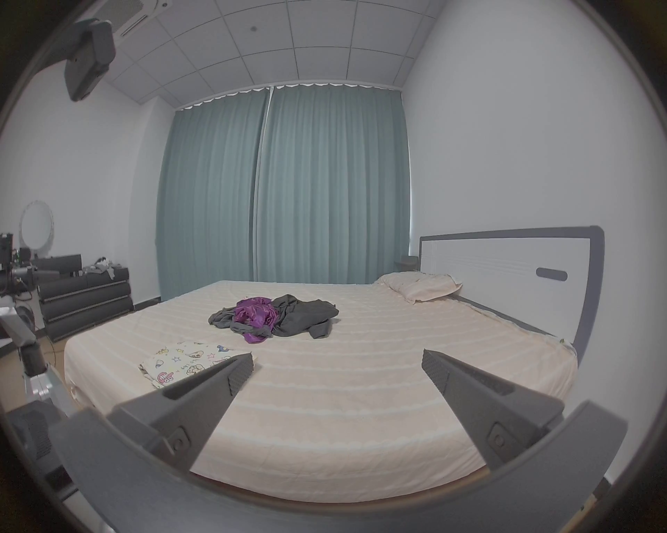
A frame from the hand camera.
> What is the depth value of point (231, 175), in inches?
Maybe 71.0 inches.
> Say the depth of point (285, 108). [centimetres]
About 172.6 centimetres from the camera.
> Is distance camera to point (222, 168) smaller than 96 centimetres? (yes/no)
No
